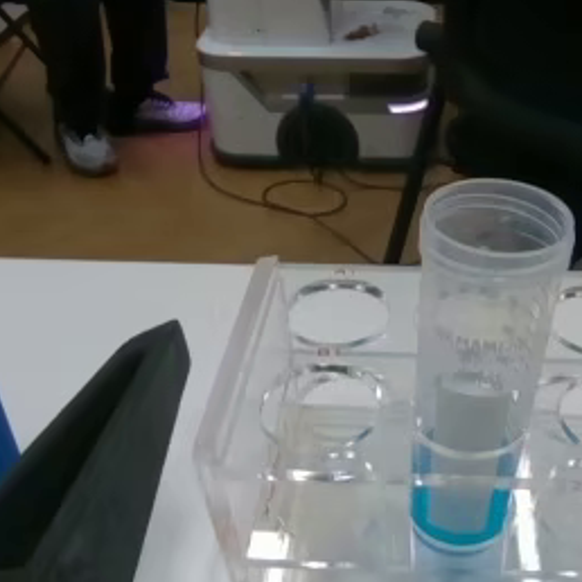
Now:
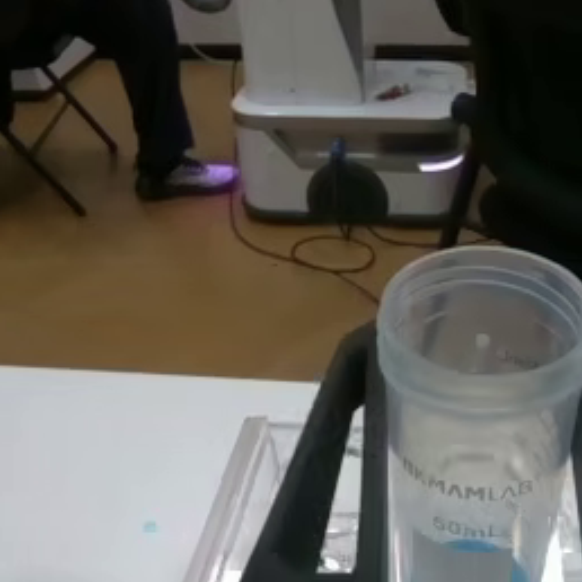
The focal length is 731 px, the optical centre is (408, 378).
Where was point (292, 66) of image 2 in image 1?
[258, 6]
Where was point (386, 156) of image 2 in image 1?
[356, 97]
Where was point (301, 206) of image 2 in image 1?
[271, 150]
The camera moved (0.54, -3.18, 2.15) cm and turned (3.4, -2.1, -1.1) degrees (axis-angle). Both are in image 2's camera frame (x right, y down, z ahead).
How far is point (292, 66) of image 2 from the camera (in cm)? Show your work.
In image 1: (258, 6)
Lens distortion: small
With the camera's turn undone = (258, 6) rotated by (-3.4, 2.1, 1.1) degrees = (296, 59)
Disparity in y = 59 - 66 = -7 px, too small to triangulate
Estimated depth ≈ 168.7 cm
